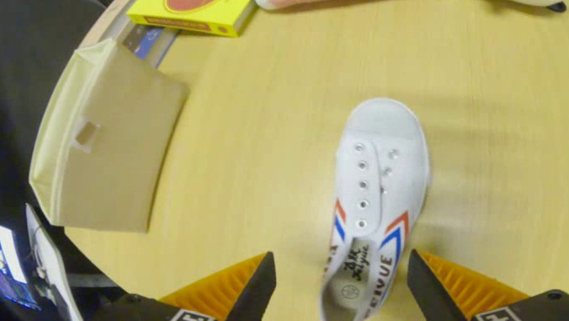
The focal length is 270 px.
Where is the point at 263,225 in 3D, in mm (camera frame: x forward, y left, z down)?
(293, 25, 82)

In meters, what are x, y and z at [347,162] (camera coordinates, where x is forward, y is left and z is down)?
(0.218, -0.051, 0.002)

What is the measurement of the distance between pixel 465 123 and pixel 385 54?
0.137m

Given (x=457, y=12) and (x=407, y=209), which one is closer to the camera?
(x=407, y=209)

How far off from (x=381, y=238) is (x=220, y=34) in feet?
1.363

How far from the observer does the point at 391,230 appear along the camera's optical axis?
0.192 metres

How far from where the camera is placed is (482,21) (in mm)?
243

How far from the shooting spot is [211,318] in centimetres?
8.0

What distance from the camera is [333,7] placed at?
340mm

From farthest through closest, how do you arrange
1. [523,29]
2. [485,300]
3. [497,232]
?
1. [523,29]
2. [497,232]
3. [485,300]

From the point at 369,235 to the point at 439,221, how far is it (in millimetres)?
77

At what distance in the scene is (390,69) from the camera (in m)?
0.277

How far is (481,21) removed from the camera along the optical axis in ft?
0.800

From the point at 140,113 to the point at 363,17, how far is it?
34.6 cm

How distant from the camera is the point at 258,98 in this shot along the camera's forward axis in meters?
0.340

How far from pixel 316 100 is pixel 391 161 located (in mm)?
135

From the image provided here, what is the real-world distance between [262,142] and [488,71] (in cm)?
28.5

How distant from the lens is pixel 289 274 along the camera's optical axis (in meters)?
0.268

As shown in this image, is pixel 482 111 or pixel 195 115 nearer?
pixel 482 111

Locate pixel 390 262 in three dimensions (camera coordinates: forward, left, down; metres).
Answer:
(0.183, -0.076, 0.092)

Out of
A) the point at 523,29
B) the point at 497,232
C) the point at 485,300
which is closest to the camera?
the point at 485,300

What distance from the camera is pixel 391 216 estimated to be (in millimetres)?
197

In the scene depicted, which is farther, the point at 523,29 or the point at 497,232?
the point at 523,29
